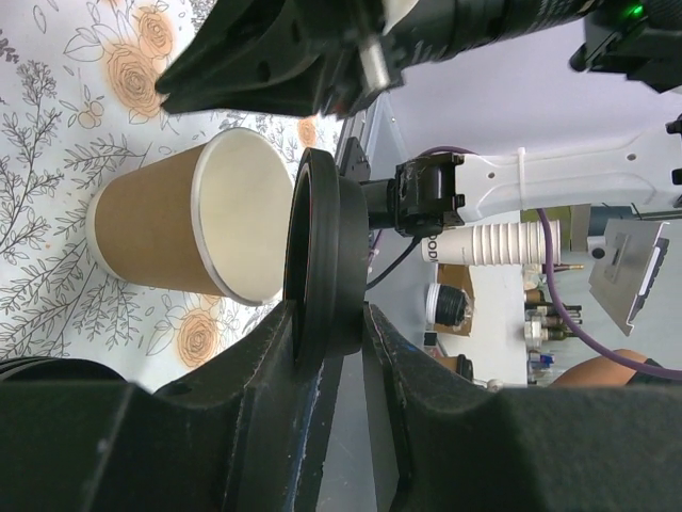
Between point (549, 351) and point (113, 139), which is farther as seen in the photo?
point (549, 351)

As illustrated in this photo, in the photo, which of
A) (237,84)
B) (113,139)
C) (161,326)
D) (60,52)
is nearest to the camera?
(237,84)

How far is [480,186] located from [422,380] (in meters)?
0.39

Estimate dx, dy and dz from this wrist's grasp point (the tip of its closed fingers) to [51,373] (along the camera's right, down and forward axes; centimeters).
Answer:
(-10.4, 2.5, 0.5)

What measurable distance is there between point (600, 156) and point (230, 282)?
1.205 feet

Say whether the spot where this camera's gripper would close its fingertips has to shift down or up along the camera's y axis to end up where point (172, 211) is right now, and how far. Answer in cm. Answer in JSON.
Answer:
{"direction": "up", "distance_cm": 3.9}

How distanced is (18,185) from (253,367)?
0.589 ft

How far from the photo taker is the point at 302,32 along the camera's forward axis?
0.14 meters

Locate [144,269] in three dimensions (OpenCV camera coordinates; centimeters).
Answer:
(-9.5, 0.5, 21.0)

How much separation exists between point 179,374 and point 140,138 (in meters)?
0.15

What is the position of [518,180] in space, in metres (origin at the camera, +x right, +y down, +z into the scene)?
(0.186, -0.079, 0.417)

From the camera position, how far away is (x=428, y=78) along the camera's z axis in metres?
0.69

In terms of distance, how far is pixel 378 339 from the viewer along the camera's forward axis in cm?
10.4

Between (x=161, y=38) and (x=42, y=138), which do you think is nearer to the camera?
(x=42, y=138)

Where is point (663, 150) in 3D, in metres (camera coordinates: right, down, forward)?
(0.290, -0.095, 0.362)

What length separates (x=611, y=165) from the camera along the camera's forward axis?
0.38 metres

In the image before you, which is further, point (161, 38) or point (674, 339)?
point (674, 339)

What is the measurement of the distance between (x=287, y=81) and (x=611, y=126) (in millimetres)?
700

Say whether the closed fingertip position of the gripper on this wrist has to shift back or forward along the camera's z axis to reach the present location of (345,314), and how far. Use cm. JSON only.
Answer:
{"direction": "back", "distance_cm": 1.9}

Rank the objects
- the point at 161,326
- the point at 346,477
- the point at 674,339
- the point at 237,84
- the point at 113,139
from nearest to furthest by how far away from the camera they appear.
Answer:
the point at 237,84, the point at 113,139, the point at 161,326, the point at 346,477, the point at 674,339

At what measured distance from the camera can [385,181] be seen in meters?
0.51

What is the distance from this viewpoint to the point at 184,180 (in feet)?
0.59

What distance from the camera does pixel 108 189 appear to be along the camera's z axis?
22.3 cm

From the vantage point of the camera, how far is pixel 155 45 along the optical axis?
0.27 m

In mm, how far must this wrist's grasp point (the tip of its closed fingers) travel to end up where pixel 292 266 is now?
41

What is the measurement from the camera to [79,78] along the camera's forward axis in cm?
22.3

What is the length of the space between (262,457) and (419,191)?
1.360ft
